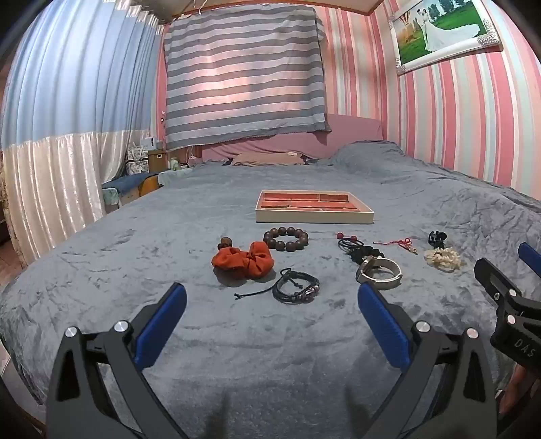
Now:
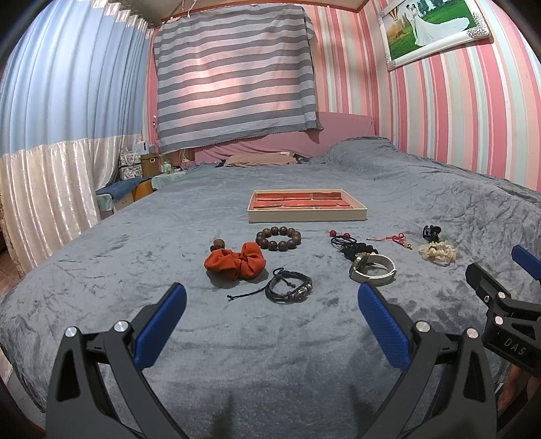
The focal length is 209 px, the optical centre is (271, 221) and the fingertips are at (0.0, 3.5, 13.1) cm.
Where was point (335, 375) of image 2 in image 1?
[341, 376]
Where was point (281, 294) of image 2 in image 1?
[288, 294]
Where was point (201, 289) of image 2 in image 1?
[207, 287]
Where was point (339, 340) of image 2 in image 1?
[346, 341]
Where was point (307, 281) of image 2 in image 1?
[315, 282]
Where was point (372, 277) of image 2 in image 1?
[378, 280]
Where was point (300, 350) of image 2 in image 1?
[306, 351]
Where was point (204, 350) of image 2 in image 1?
[209, 348]
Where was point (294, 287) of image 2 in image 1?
[301, 288]
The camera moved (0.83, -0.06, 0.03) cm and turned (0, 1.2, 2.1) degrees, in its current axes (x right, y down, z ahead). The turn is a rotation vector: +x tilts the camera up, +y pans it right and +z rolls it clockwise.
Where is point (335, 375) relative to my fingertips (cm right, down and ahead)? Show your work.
Match in image 1: (341, 376)
Lens distortion: too large to triangulate
Depth: about 15.4 cm
Right of the camera: about 6.3 cm
Down from the camera: about 15.0 cm
From the fingertips = (right, down, depth) - fingertips = (6.3, 15.0, 15.4) - (0.0, 3.5, 13.1) = (6.3, 11.5, 2.3) cm
Would the fingertips close on that exact spot? no
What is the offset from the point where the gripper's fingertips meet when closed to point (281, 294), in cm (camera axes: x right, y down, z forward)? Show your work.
Match in image 1: (288, 294)
Lens distortion: small
With the camera's turn undone = (288, 294) rotated by (0, -1.2, -2.1) degrees = (286, 293)
Parallax in x = 286 - 281 = 5 px, too small to triangulate
Depth: about 27.0 cm
Right of the camera: about 1.3 cm
Down from the camera: about 9.9 cm
From the fingertips = (right, down, depth) - fingertips = (1.3, 9.9, 27.0) - (0.0, 3.5, 13.1) = (1.3, 6.4, 13.9) cm
Would the fingertips close on that exact spot? no
